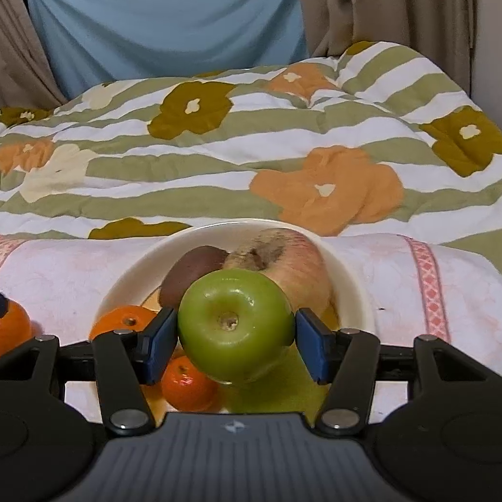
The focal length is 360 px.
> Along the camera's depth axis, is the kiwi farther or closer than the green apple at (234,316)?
farther
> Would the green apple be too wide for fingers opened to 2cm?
yep
